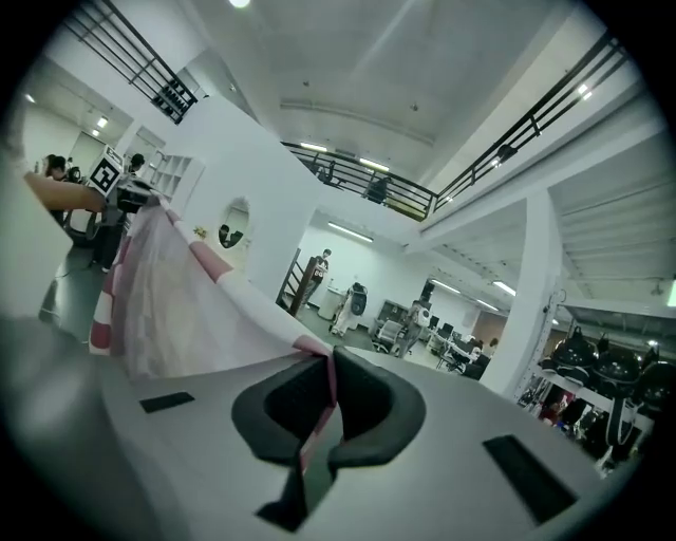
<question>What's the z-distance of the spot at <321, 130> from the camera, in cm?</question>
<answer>520.2cm</answer>
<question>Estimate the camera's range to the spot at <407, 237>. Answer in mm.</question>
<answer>3498mm</answer>
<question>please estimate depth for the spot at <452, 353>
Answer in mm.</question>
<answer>4377mm</answer>
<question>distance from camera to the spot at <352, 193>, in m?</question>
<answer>3.152m</answer>
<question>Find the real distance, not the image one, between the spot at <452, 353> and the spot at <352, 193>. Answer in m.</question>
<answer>5.924m</answer>
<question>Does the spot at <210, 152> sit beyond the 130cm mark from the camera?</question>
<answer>yes</answer>
